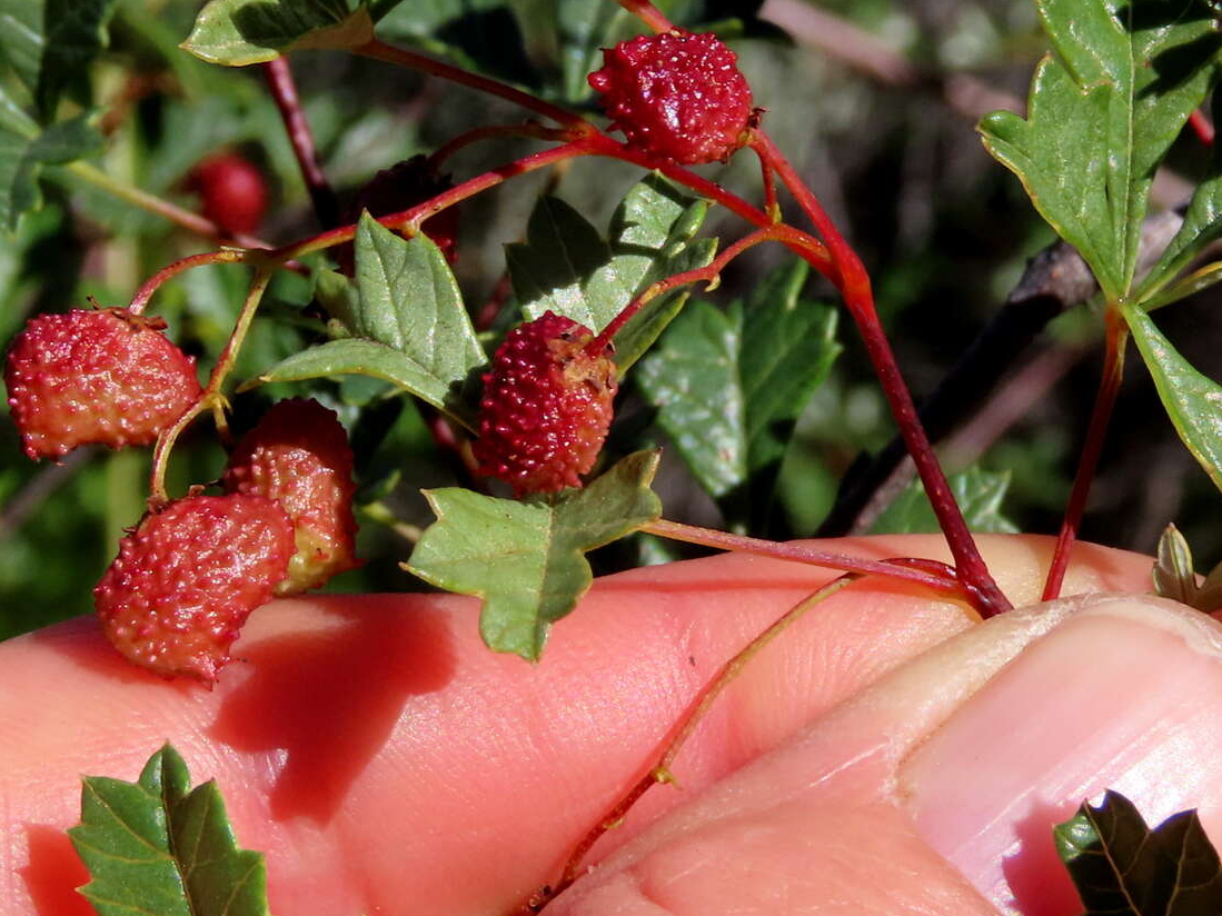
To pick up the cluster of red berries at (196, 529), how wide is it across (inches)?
0.5
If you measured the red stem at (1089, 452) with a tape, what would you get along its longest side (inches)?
0.5
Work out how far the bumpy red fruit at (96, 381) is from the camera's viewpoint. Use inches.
4.6
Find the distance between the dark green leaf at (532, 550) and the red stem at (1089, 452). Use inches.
1.0
